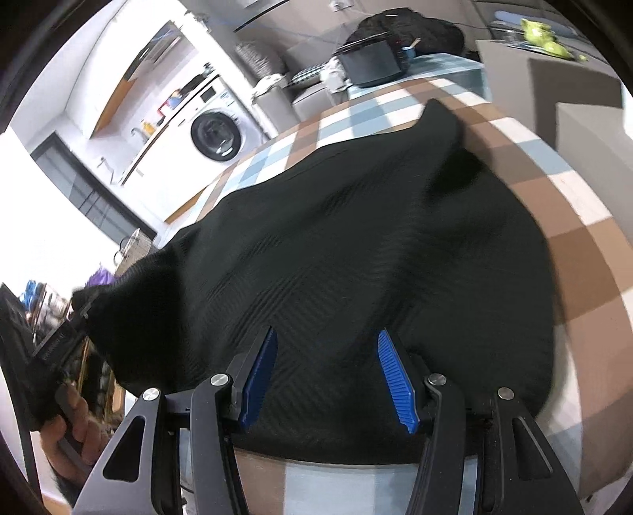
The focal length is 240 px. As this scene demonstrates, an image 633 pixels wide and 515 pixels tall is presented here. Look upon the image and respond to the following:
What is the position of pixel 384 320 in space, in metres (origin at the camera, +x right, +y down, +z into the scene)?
(0.035, 0.027, 0.137)

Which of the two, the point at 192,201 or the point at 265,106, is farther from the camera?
the point at 192,201

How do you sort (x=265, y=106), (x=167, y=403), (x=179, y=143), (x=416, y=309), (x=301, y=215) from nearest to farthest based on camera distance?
(x=167, y=403)
(x=416, y=309)
(x=301, y=215)
(x=265, y=106)
(x=179, y=143)

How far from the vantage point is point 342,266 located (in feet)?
0.570

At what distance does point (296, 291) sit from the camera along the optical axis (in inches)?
6.88

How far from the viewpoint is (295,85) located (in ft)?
4.404

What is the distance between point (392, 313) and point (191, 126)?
2.310 m

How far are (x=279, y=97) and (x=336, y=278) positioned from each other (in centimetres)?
160.8

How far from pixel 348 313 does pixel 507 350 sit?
0.320ft

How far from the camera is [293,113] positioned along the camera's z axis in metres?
1.354

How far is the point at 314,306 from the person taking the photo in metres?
0.163

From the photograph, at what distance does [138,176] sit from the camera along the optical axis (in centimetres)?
211.7

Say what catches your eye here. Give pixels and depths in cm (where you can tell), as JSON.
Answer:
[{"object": "white washing machine", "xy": [215, 132], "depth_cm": 170.4}, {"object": "dark lidded pot", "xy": [370, 59]}, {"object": "black bag", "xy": [419, 28]}]

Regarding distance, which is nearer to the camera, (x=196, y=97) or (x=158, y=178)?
(x=196, y=97)

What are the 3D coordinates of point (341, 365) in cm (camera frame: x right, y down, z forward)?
(0.9, 5.2, 13.0)

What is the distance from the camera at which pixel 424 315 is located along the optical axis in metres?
0.131

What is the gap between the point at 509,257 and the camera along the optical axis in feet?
0.405

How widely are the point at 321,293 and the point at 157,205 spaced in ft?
10.835
